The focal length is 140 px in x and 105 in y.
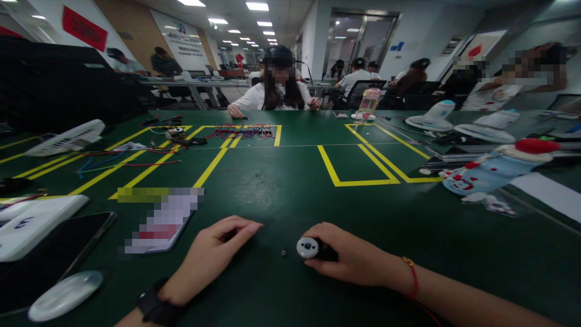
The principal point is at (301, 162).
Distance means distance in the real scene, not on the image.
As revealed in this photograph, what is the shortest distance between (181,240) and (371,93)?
92.3cm

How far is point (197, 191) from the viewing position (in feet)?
1.140

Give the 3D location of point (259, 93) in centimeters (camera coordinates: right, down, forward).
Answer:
(-30.8, -67.9, 104.2)

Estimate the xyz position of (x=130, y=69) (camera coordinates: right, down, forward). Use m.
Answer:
(-3.323, -2.417, 2.722)

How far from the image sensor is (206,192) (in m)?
0.360

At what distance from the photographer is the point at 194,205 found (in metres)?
0.332

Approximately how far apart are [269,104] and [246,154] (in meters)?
0.753

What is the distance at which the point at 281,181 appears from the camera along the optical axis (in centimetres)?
39.2

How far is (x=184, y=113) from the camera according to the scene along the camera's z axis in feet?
3.027

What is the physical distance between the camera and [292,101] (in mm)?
1046

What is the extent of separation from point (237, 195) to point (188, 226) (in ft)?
0.372

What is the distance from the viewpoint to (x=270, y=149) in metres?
0.549

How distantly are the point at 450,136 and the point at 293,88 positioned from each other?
40.07 inches

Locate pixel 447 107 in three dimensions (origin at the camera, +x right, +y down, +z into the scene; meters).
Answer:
(0.736, -0.366, 0.700)

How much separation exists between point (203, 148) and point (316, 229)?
55.9 cm

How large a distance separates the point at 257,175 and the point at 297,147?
9.20 inches

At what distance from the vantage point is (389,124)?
81.4 centimetres

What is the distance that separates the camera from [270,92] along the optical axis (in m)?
1.019
